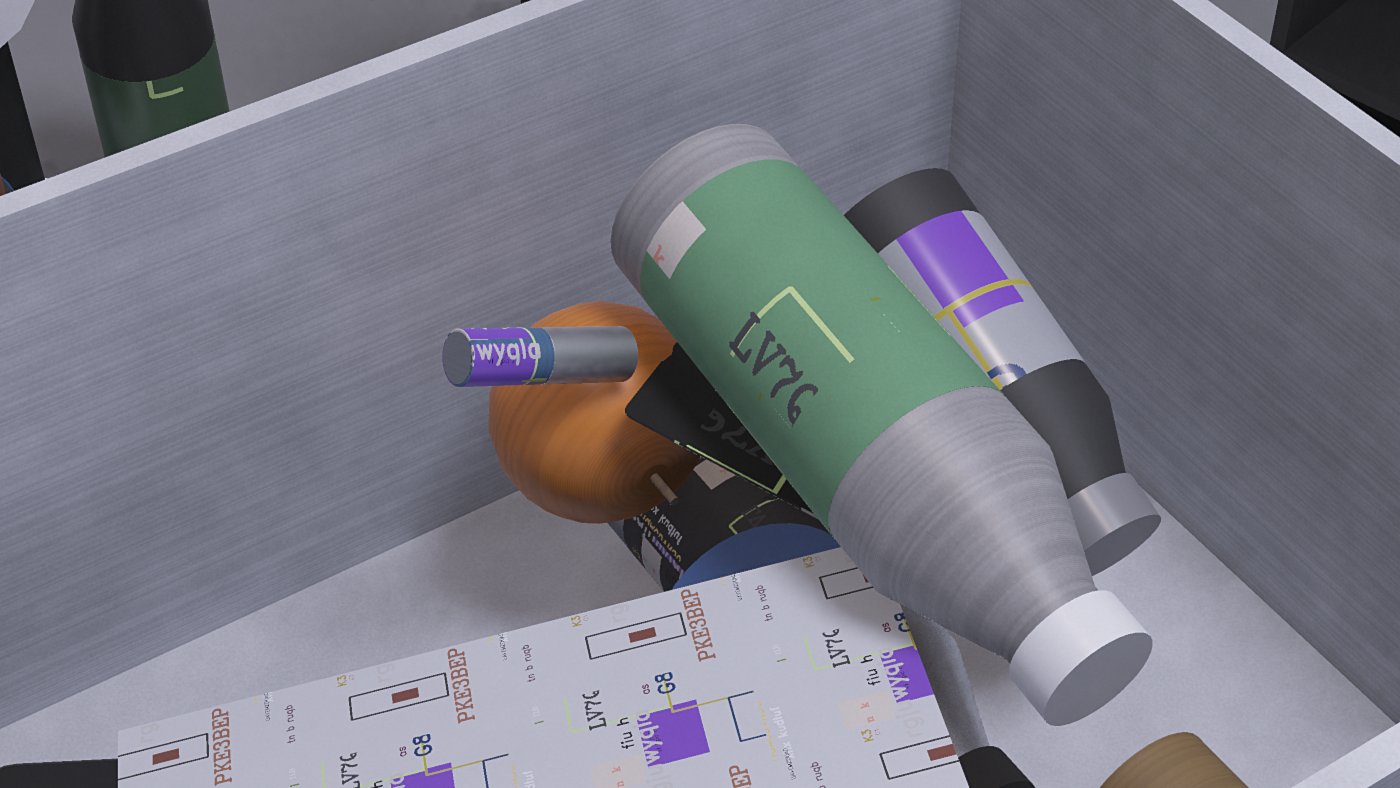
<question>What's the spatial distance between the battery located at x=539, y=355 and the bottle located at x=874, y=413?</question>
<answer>About 89 millimeters</answer>
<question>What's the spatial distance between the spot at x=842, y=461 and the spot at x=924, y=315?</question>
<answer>About 46 millimeters</answer>
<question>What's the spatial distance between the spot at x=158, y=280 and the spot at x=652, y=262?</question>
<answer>About 124 millimeters</answer>
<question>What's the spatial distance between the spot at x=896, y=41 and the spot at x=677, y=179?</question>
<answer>About 129 millimeters</answer>
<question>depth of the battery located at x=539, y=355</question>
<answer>About 570 millimeters</answer>
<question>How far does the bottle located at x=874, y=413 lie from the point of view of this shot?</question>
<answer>About 531 millimeters</answer>
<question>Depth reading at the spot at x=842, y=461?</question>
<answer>About 534 millimeters</answer>
